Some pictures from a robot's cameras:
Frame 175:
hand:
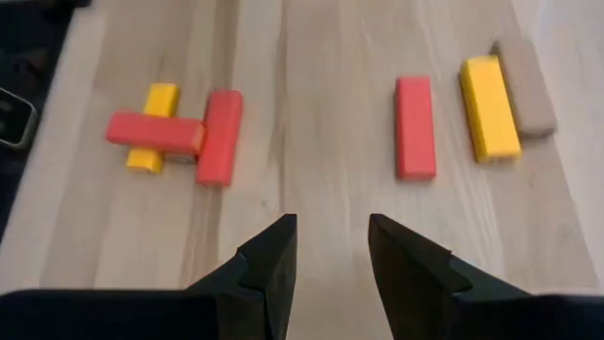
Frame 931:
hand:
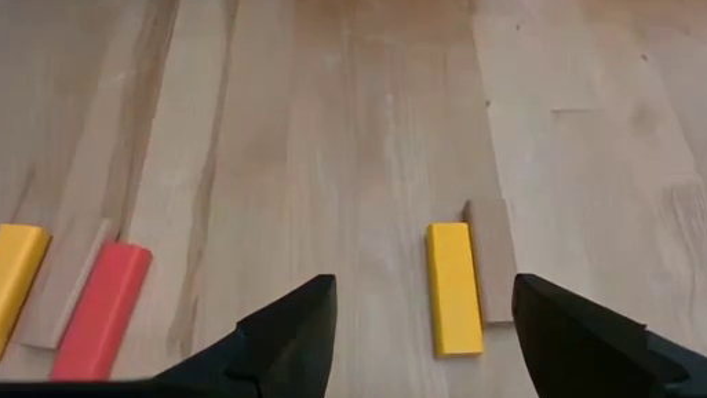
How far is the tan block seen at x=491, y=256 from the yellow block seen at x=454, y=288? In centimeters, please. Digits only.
3.0
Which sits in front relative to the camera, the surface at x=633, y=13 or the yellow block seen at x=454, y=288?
yellow block seen at x=454, y=288
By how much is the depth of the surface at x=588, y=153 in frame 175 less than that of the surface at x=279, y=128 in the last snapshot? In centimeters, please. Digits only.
11.0
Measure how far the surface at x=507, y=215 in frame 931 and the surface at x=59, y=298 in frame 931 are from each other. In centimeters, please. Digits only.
26.1
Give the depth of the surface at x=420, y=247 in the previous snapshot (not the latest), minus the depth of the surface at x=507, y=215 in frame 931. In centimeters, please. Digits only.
-20.0
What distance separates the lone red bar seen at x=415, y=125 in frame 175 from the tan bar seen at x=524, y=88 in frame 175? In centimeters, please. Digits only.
7.8
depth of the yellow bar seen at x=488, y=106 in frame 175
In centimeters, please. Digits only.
21.1
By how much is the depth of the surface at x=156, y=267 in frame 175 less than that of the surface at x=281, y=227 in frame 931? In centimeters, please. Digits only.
5.1
